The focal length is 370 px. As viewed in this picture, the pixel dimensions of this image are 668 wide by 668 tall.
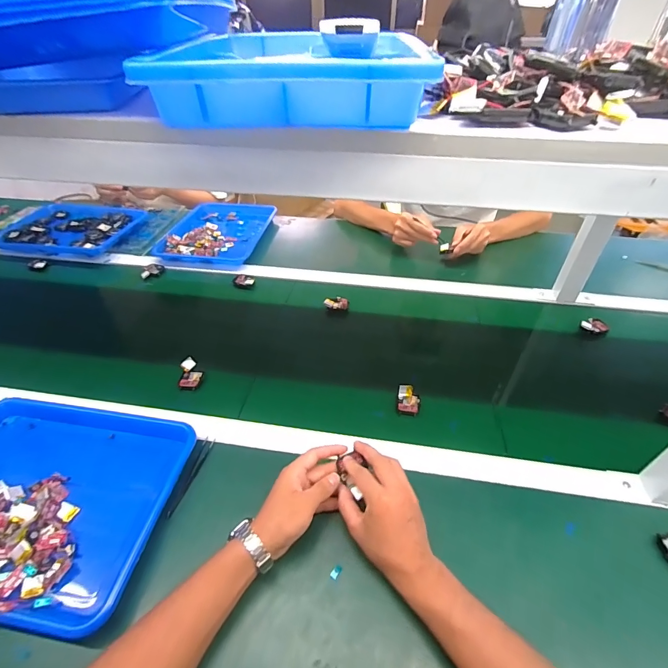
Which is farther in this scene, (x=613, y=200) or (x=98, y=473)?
(x=98, y=473)

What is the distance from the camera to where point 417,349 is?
1387 mm

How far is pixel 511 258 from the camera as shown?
111.1 centimetres

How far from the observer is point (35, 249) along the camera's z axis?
927 millimetres

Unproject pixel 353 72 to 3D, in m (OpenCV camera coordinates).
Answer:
(0.013, -0.177, 0.253)

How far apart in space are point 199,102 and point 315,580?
1.567 ft

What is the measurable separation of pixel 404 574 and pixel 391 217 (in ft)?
2.554

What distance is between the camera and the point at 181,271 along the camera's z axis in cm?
88.7

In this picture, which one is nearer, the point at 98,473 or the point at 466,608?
the point at 466,608

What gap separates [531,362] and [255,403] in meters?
0.657

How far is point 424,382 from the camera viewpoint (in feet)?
4.727

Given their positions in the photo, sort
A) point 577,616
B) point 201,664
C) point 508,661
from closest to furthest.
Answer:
point 508,661
point 201,664
point 577,616

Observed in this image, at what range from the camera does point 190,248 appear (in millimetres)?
907

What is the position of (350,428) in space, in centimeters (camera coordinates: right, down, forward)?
(2.5, 14.6, 57.7)

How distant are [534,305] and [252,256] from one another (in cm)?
70.5

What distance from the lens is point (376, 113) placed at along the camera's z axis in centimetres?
27.4

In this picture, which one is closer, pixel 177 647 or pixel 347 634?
pixel 177 647

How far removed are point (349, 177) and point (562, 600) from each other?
1.604 feet

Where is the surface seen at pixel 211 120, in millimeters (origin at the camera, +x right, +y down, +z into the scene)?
(-92, -160, 280)

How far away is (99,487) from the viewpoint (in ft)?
1.630

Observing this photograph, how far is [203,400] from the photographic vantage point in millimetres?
615

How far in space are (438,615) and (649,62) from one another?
51.3 cm

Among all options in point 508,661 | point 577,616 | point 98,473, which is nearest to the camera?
point 508,661
